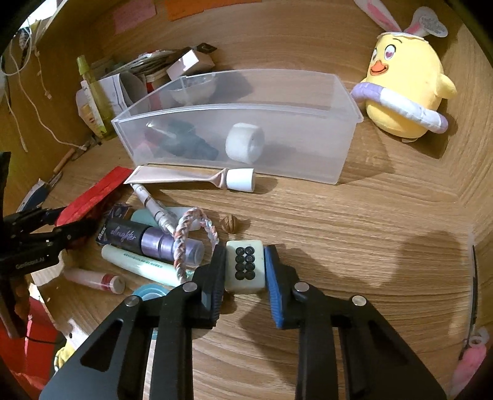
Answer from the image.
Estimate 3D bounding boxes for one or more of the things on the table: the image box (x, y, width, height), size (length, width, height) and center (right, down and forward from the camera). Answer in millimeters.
- white squeeze tube: [131, 184, 47, 51]; [97, 13, 29]; [-83, 7, 156] mm

